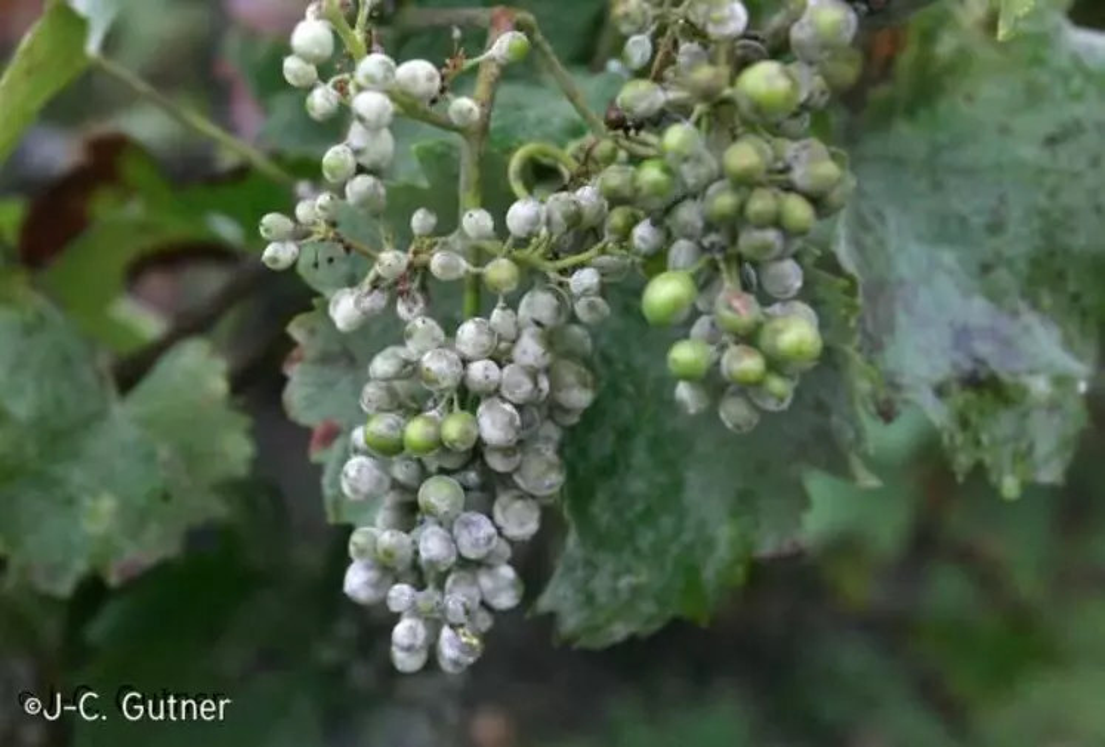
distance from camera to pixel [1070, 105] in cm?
~48 centimeters
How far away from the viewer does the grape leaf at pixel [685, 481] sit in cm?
~46 centimeters
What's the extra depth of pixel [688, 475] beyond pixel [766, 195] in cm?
~10 centimeters
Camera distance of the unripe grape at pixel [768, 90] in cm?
~35 centimeters
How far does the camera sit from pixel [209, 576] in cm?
~60 centimeters
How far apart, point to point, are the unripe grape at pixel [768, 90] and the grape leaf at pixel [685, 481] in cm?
~13 centimeters
